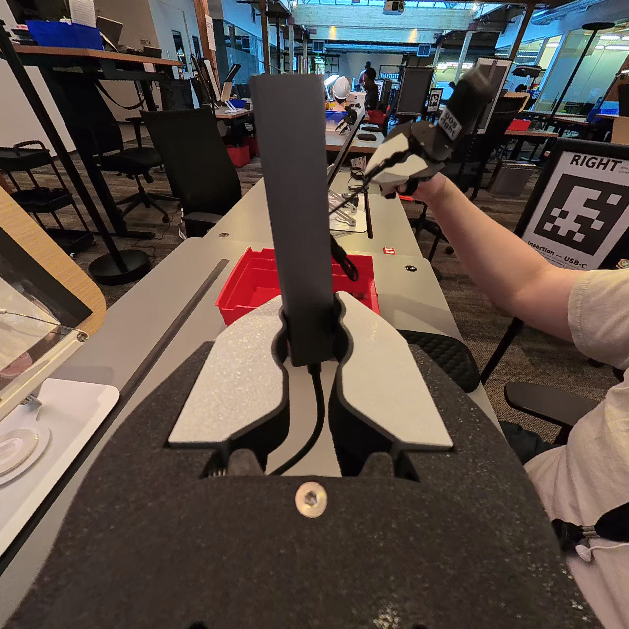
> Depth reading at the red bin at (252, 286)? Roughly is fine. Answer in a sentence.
Its depth is about 619 millimetres.
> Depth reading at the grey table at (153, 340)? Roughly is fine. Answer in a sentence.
Its depth is about 507 millimetres.
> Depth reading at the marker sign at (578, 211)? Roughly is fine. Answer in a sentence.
Its depth is about 632 millimetres.
